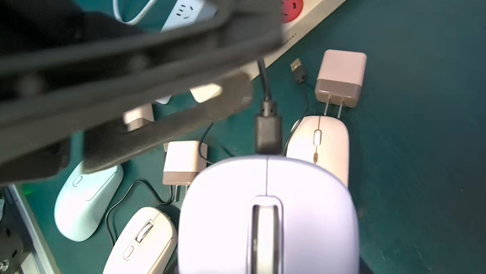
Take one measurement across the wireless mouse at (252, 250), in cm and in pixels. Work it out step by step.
Actual size ≈ 5.7 cm
Endpoints: (178, 250), (358, 250)
Size in the image = 358 - 178 = 180 px
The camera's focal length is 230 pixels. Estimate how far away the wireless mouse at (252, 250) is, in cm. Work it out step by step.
Distance from the camera = focal length * actual size / size in the image = 230 * 5.7 / 180 = 7.3 cm
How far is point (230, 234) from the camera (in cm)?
6.9
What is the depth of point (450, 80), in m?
0.213
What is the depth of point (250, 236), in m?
0.068
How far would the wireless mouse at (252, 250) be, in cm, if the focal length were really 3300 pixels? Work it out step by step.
Distance from the camera = focal length * actual size / size in the image = 3300 * 5.7 / 180 = 104.5 cm
